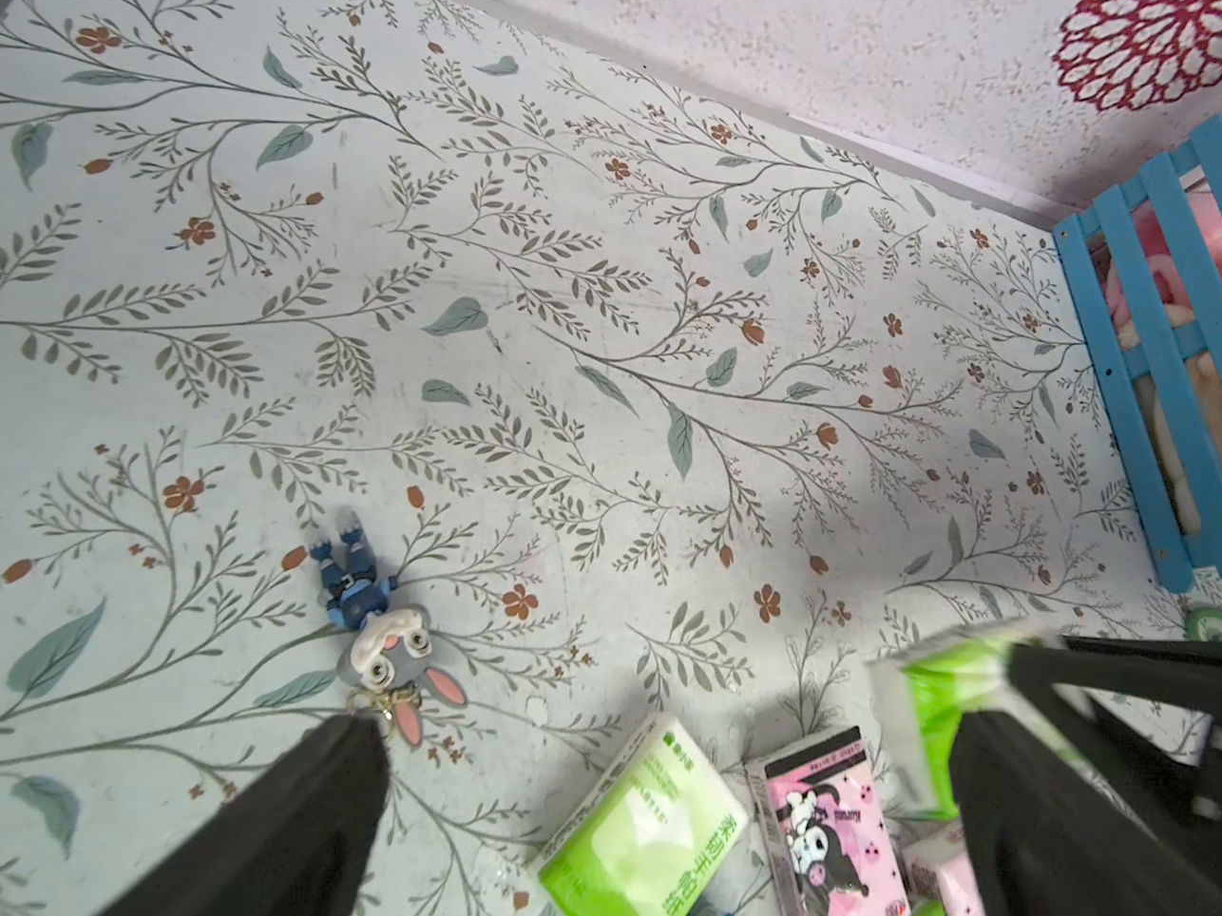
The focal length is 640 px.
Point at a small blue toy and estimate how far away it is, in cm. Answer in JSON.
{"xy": [359, 590], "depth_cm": 25.2}
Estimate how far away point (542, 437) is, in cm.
32.4
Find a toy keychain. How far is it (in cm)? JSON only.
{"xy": [384, 665], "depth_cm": 23.7}
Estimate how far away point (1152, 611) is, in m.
0.449
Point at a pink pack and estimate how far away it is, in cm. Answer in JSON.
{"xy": [834, 863], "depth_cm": 27.6}
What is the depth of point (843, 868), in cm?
27.7
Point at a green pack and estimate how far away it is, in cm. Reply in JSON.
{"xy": [631, 859], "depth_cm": 24.7}
